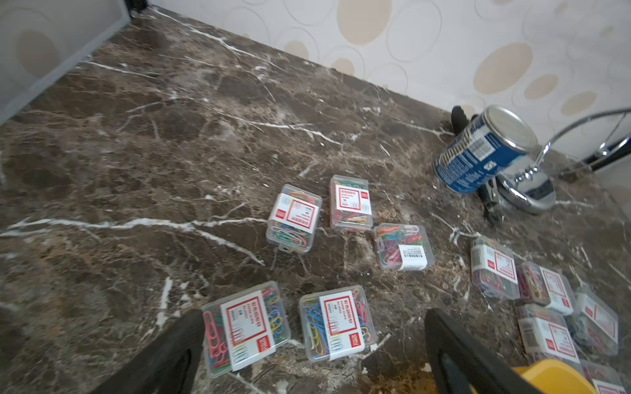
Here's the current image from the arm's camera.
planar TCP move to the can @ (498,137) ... 25.9cm right, then 1.8cm up
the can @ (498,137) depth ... 30.8cm
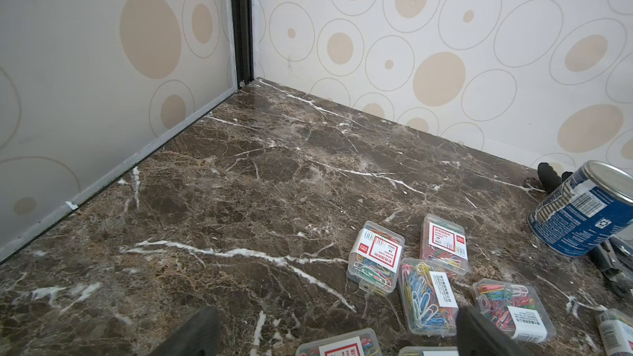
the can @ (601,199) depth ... 30.8cm
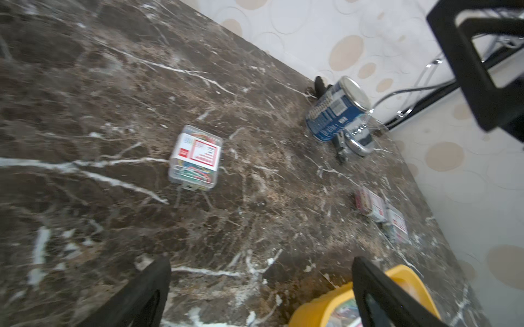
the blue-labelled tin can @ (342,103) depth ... 36.3cm
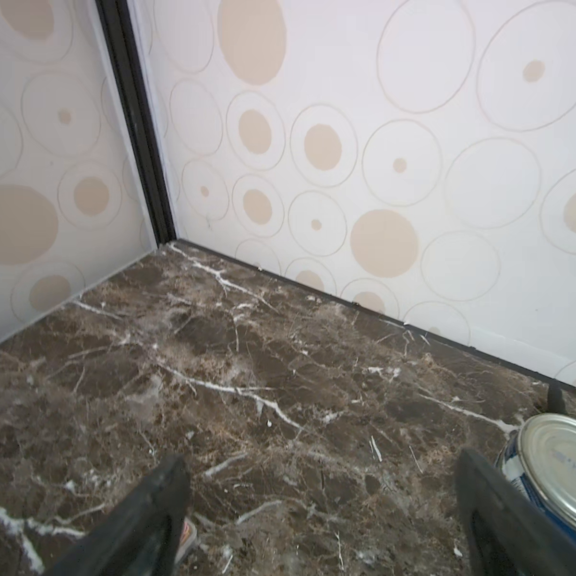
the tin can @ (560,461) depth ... 23.5cm
